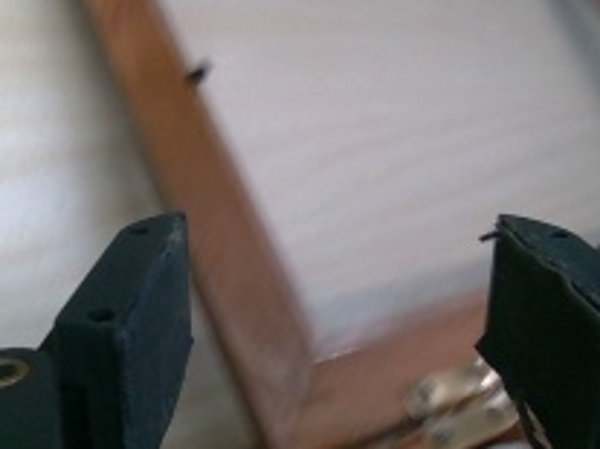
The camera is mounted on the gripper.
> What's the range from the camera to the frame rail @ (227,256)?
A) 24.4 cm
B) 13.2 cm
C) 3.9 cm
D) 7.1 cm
B
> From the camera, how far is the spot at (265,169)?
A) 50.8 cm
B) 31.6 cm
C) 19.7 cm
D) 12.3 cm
C
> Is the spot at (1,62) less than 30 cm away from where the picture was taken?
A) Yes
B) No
A
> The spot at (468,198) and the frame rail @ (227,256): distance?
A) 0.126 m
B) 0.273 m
A
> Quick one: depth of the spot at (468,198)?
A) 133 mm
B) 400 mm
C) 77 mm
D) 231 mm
D
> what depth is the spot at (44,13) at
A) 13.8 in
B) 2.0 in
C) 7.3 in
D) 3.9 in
C
